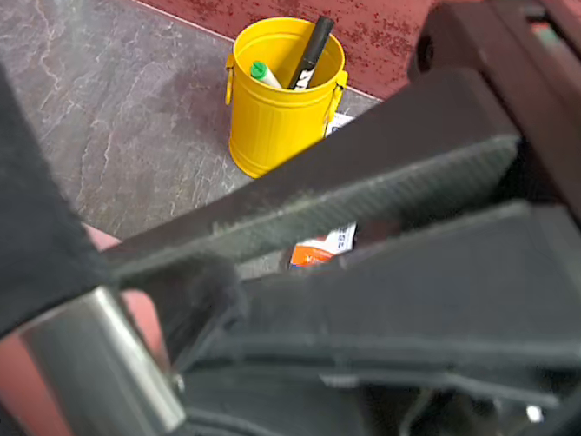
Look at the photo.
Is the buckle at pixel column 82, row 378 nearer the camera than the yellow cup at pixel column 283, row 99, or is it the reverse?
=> The buckle
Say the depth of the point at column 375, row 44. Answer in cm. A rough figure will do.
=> Approximately 67cm
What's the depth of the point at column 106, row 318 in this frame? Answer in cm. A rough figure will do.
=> Approximately 7cm
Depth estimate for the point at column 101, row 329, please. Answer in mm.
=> Approximately 73mm
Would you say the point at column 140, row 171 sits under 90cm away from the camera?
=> Yep
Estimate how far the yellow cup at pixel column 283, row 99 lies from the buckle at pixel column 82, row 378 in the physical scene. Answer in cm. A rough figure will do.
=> Approximately 43cm
